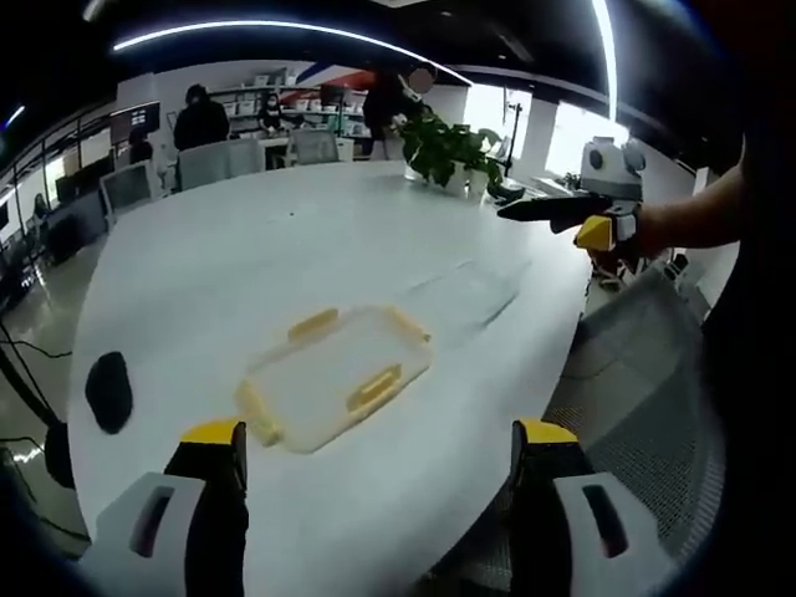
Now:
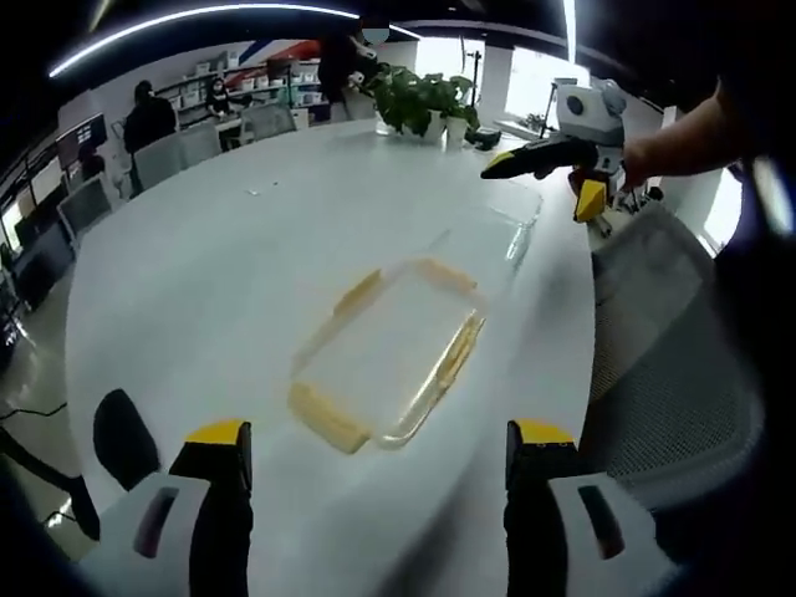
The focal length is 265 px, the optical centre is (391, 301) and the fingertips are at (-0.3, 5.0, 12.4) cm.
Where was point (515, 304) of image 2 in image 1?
[461, 363]
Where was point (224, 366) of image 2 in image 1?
[198, 358]
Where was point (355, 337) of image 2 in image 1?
[300, 360]
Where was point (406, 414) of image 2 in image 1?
[319, 430]
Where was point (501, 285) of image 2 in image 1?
[456, 343]
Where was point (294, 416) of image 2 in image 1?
[235, 406]
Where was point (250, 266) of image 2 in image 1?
[247, 282]
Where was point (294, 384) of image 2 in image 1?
[242, 384]
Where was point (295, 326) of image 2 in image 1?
[259, 340]
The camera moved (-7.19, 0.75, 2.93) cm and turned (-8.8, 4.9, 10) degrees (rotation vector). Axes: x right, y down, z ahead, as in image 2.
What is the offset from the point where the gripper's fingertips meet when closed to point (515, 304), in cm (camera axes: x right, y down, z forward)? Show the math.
In image 1: (461, 363)
Lens distortion: too large to triangulate
Depth ≈ 26.1 cm
Right of the camera ≈ 13.3 cm
Down from the camera ≈ 0.3 cm
From the fingertips = (right, down, depth) - fingertips = (13.3, 0.3, 26.1) - (-0.3, 5.0, 12.4) = (13.6, -4.7, 13.7) cm
Between the fingers? no
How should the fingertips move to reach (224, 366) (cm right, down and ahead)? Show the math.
In image 1: (198, 358)
Lens distortion: too large to triangulate
Depth ≈ 18.8 cm
Right of the camera ≈ -14.2 cm
Down from the camera ≈ 5.5 cm
From the fingertips = (right, down, depth) - fingertips = (-14.2, 5.5, 18.8) - (-0.3, 5.0, 12.4) = (-13.9, 0.5, 6.4) cm
Between the fingers? no
